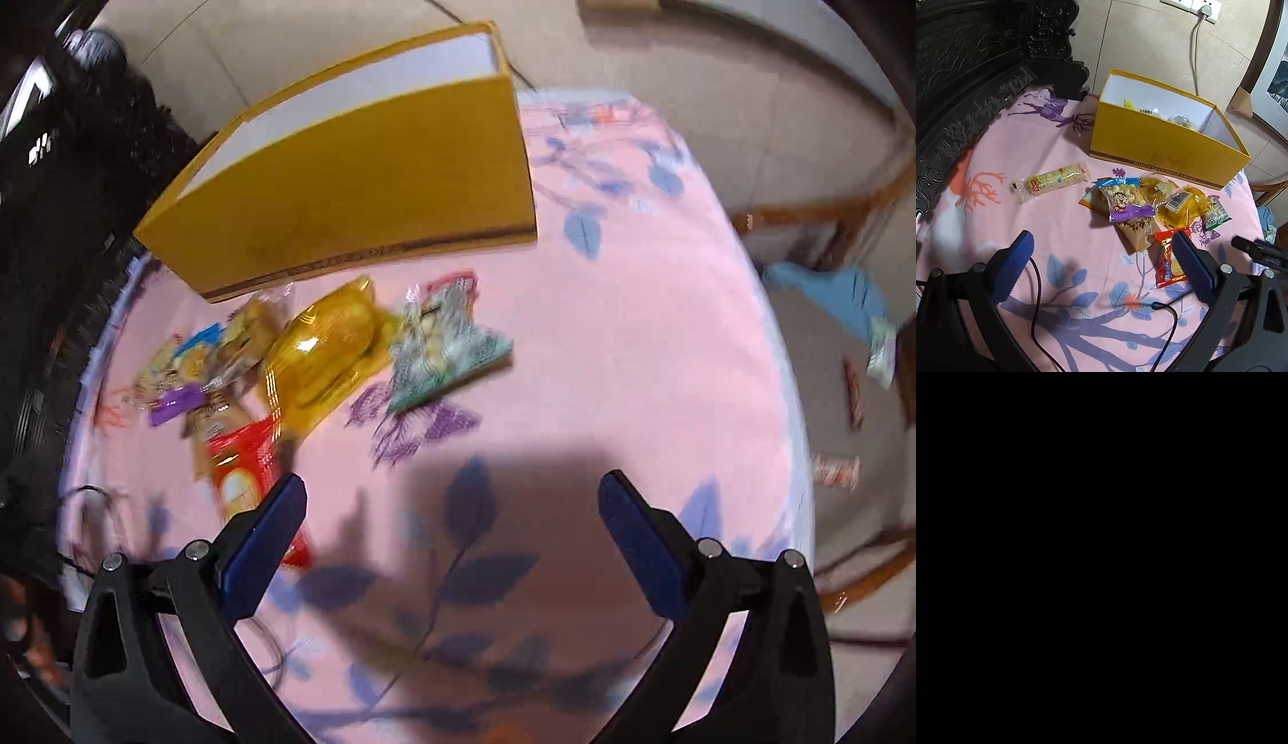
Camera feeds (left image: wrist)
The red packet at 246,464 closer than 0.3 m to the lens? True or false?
true
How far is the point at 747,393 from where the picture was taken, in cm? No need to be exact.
14 cm
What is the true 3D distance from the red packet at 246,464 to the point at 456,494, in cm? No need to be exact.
12 cm
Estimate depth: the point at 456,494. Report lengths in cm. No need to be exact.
17 cm
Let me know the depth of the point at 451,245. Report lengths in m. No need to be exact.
0.23 m
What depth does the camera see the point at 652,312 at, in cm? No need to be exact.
18 cm
